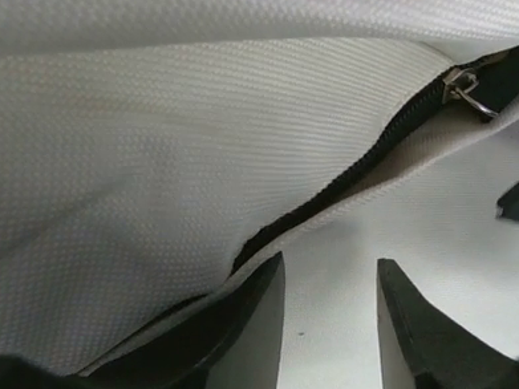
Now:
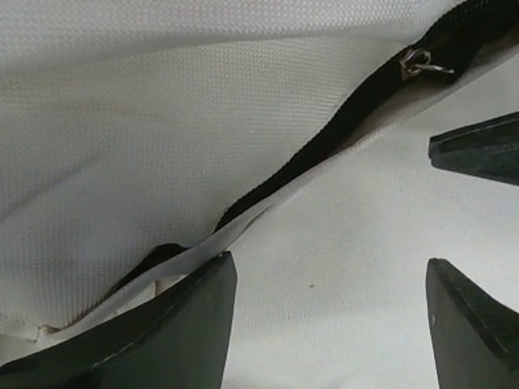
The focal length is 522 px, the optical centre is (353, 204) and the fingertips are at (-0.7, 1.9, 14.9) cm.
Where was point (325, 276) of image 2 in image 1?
[314, 325]
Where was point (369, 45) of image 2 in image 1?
[424, 57]
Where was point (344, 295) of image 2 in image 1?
[326, 345]
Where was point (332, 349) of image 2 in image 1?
out of view
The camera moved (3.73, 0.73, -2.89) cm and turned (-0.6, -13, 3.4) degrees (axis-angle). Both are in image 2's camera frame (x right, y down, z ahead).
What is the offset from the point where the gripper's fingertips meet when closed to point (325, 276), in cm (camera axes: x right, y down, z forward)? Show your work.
In image 1: (314, 325)
Lens distortion: small
With the camera's turn undone = (314, 325) rotated by (0.6, 13, -3.4) degrees = (440, 319)
Shift in x = 440 - 325 = 115 px
Pixels from centre = 440 - 353 = 87 px
Depth = (focal length × move right - pixels from centre × move ahead) / shift = (522 × 3.73 - 87 × (-2.89)) / 115 = (1947.06 - (-251.43)) / 115 = 2198.49 / 115 = 19.1 cm
Right of the camera = (x - centre x) × depth / focal length = (325 - 353) × 19.1 / 522 = -1.0 cm
Down from the camera = (y - centre y) × depth / focal length = (276 - 204) × 19.1 / 522 = 2.6 cm
Offset = (right, down, depth) - fingertips = (-1.0, 2.6, 19.1) - (-0.7, 1.9, 14.9) = (-0.3, 0.7, 4.2) cm
Is that point where the fingertips would close? no
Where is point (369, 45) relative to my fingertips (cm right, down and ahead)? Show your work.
In image 1: (424, 57)
Lens distortion: small
With the camera's turn undone = (424, 57) rotated by (0.6, 13, -3.4) degrees = (541, 35)
Shift in x = 541 - 369 = 172 px
Pixels from centre = 541 - 353 = 188 px
Depth = (focal length × move right - pixels from centre × move ahead) / shift = (522 × 3.73 - 188 × (-2.89)) / 172 = (1947.06 - (-543.32)) / 172 = 2490.38 / 172 = 14.5 cm
Right of the camera = (x - centre x) × depth / focal length = (369 - 353) × 14.5 / 522 = 0.4 cm
Down from the camera = (y - centre y) × depth / focal length = (45 - 204) × 14.5 / 522 = -4.4 cm
Offset = (right, down, depth) - fingertips = (0.4, -4.4, 14.5) - (-0.7, 1.9, 14.9) = (1.1, -6.3, -0.4) cm
Is that point where the fingertips would close? no
